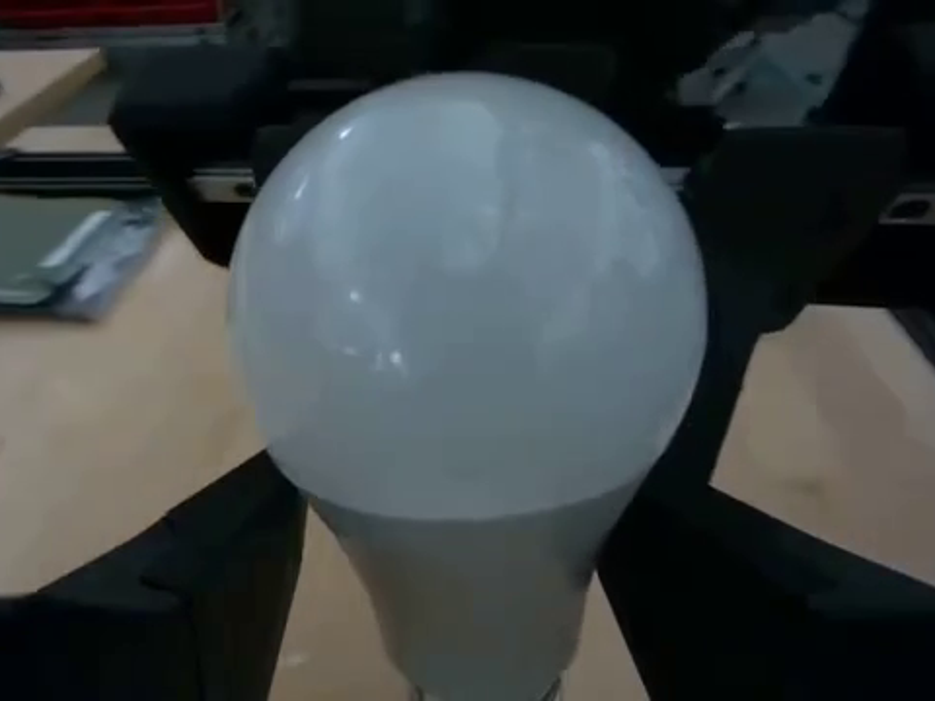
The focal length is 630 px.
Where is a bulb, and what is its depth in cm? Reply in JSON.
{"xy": [468, 310], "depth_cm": 5.9}
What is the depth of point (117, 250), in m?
0.46
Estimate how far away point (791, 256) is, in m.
0.10
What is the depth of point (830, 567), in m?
0.06
